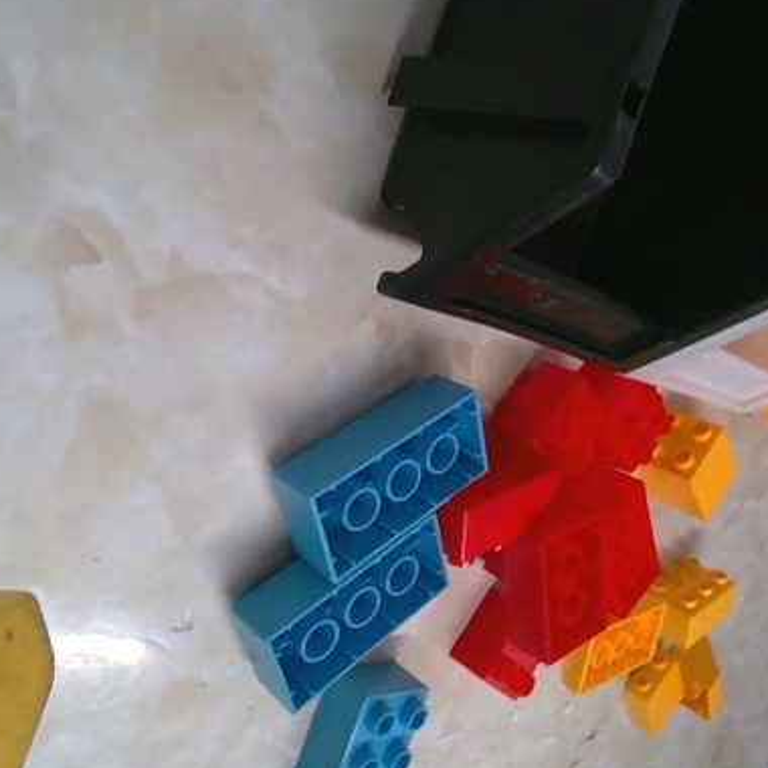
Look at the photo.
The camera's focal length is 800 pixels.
Comparing the black plastic bin at (x=629, y=98) with the blue brick at (x=306, y=629), which one lies farther from the fingertips of the gripper?
Answer:
The blue brick
do the fingertips undershoot the small blue lego at (x=356, y=754) when the gripper goes 0.07 m forward?
Answer:
Yes
Quick one: left or right to back the gripper off from the small blue lego at (x=356, y=754)?
Answer:
Right
